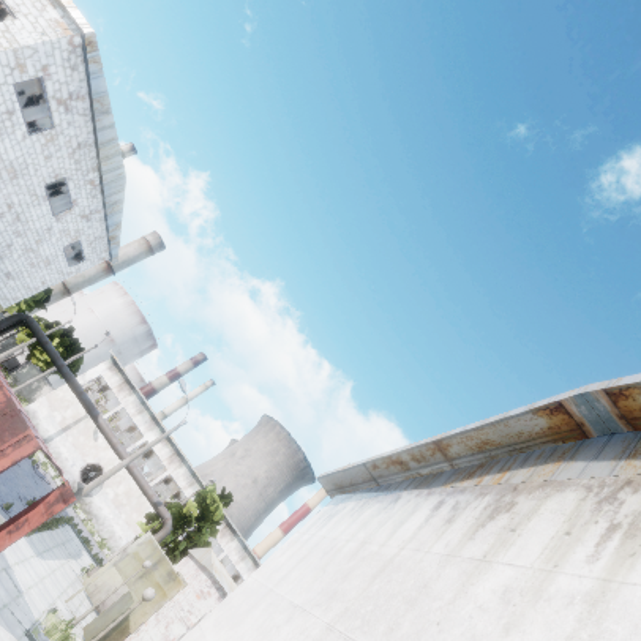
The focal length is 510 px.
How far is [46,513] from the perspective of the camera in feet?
47.9

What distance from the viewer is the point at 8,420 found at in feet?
50.0

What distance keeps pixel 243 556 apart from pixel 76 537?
772 inches

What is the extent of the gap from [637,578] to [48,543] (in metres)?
29.7

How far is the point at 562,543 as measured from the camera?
15.6ft

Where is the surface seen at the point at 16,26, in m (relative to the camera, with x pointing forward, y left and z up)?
(17.40, 10.12, 9.91)

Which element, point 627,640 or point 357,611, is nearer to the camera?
point 627,640

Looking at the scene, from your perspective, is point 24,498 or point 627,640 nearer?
point 627,640

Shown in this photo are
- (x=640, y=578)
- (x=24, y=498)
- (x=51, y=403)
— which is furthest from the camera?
(x=51, y=403)

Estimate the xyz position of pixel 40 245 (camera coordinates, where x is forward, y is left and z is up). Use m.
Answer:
(28.27, 15.00, 4.09)

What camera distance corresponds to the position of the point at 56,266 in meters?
31.2

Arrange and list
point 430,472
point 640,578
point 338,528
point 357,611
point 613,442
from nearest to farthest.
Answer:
1. point 640,578
2. point 613,442
3. point 357,611
4. point 430,472
5. point 338,528

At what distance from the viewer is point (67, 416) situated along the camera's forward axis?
51.3 meters

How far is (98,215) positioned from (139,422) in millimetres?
29419

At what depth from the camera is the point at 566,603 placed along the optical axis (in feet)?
13.3

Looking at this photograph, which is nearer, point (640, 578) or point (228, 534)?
point (640, 578)

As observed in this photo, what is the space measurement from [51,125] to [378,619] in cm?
2231

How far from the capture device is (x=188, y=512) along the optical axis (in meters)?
35.3

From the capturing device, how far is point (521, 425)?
7.00m

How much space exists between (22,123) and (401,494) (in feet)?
65.8

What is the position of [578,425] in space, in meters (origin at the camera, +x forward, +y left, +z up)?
(6.26, -3.31, -1.33)

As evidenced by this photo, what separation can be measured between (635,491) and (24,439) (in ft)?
49.9

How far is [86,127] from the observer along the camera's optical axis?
22.4 meters
